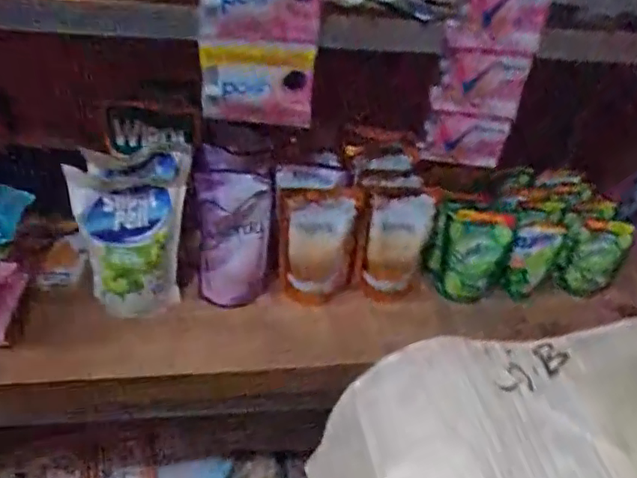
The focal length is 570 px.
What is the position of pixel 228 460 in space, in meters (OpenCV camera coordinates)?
(-0.178, 0.438, 1.123)

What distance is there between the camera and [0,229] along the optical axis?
744 mm

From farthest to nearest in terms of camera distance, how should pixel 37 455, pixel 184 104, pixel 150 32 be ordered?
pixel 37 455, pixel 184 104, pixel 150 32

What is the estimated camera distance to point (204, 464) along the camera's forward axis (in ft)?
3.66

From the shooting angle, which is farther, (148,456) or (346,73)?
(148,456)

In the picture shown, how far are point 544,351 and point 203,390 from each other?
42.9cm

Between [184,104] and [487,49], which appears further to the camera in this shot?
[184,104]

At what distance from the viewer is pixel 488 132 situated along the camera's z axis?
0.75 metres

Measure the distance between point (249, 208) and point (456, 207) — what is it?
1.080 feet

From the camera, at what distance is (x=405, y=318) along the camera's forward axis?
91.0 cm

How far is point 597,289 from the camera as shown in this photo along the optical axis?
2.987ft

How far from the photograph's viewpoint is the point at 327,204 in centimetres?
79.1

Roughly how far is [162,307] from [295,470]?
513mm

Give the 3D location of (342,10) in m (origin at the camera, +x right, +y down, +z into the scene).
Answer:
(0.027, -0.267, 0.662)

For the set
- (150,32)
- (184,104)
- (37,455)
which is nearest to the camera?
(150,32)

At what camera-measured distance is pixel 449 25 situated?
0.68 metres

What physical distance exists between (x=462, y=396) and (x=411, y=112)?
0.50m

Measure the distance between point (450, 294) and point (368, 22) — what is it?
43.1 cm

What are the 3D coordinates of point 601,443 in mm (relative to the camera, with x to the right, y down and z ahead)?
(275, 198, 552)

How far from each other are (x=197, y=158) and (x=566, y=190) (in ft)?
1.97

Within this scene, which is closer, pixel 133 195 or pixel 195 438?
pixel 133 195

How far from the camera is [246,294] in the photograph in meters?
0.85

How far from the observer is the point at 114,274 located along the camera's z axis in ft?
2.50
